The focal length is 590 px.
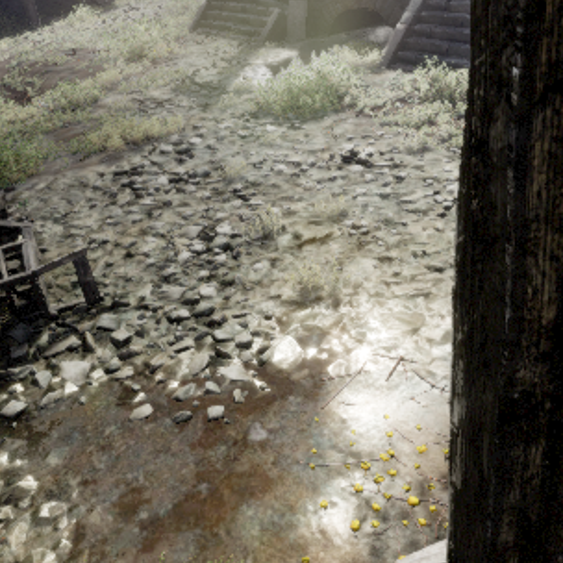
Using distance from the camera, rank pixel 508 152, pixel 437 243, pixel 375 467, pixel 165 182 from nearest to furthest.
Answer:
pixel 508 152 → pixel 375 467 → pixel 437 243 → pixel 165 182

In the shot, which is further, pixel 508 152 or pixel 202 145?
pixel 202 145

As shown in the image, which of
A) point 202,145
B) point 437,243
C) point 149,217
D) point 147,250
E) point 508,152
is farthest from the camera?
point 202,145

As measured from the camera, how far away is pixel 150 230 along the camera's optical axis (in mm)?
6770

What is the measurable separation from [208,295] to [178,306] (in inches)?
11.1

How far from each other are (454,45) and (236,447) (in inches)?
365

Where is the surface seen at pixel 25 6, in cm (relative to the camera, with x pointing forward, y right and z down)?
(2030, -915, -985)

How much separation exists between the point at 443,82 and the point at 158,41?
307 inches

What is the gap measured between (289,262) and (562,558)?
14.8ft

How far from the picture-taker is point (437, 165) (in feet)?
24.2

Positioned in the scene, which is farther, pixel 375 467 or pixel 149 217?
pixel 149 217

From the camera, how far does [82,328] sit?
17.6ft

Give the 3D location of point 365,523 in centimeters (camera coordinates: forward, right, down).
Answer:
(359, 49, 133)

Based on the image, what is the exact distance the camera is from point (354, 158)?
7.77 meters

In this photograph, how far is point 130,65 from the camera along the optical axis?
13.2 metres

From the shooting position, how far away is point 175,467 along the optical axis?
4070 millimetres

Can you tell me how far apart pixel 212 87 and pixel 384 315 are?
313 inches

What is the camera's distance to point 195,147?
8825 mm

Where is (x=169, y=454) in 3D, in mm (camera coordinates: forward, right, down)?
(4161, -725, 1098)

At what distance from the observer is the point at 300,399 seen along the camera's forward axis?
14.5 feet

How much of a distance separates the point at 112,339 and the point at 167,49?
38.3 ft

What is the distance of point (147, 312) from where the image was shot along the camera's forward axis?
5472 millimetres

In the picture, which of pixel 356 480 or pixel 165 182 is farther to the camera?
pixel 165 182
